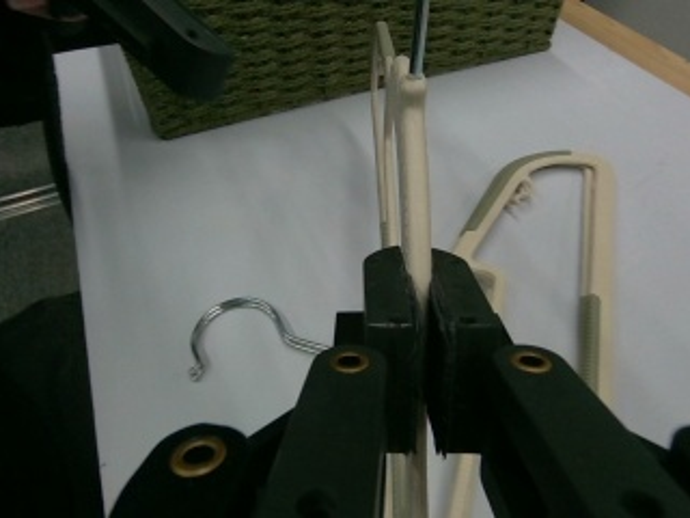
- The surface at (x=359, y=393) and the surface at (x=335, y=203): which one is nearer to the camera? Reply in plain English.
- Out of the surface at (x=359, y=393) and the surface at (x=335, y=203), closest to the camera is the surface at (x=359, y=393).
- The surface at (x=343, y=244) and the surface at (x=555, y=52): which one is nearer to the camera? Reply in plain English.
- Out of the surface at (x=343, y=244) and the surface at (x=555, y=52), closest to the camera is the surface at (x=343, y=244).
- The surface at (x=408, y=378) and the surface at (x=171, y=152): which one is nearer to the camera? Reply in plain English.
- Out of the surface at (x=408, y=378) and the surface at (x=171, y=152), closest to the camera is the surface at (x=408, y=378).
